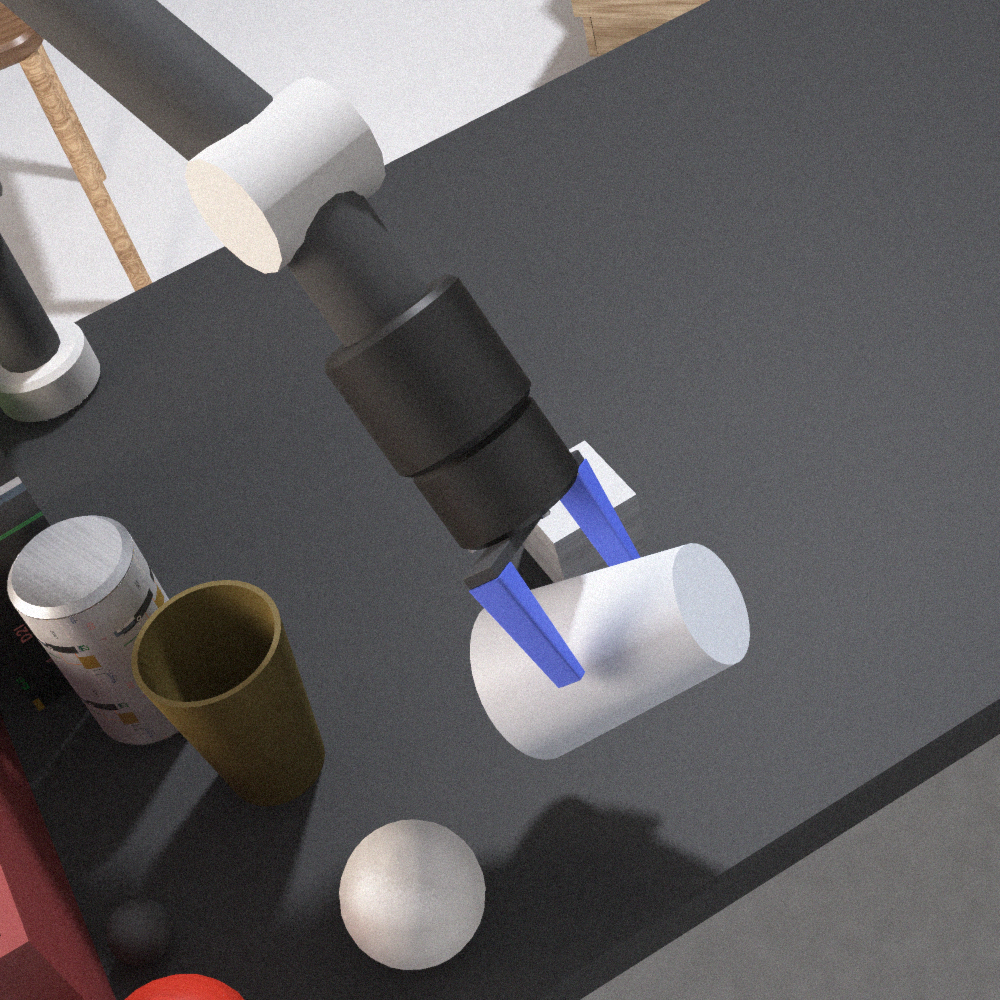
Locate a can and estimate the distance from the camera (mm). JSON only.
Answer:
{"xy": [93, 618], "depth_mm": 771}

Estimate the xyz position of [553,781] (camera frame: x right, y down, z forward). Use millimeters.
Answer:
(27, 140, 783)

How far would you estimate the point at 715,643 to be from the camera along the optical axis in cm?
65.0

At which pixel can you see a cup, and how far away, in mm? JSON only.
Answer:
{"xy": [245, 720], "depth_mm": 742}

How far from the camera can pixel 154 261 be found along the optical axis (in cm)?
237.5

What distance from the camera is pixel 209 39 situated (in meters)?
2.780

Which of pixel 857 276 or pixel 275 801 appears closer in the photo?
pixel 275 801

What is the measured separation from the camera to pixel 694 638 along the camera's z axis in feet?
2.097

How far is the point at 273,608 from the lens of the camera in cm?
75.3

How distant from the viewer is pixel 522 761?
79.5cm

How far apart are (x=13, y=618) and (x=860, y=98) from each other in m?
0.665

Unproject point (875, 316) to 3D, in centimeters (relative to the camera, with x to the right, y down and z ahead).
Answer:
(22.6, -11.1, 95.0)

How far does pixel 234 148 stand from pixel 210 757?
31.0 cm

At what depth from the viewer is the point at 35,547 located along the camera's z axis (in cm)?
79.5

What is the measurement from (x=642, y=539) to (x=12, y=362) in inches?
17.59

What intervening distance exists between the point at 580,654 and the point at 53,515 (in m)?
0.457

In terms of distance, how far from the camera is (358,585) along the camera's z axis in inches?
35.28

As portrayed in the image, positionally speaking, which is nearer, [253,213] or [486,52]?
[253,213]

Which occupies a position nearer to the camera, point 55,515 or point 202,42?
point 202,42
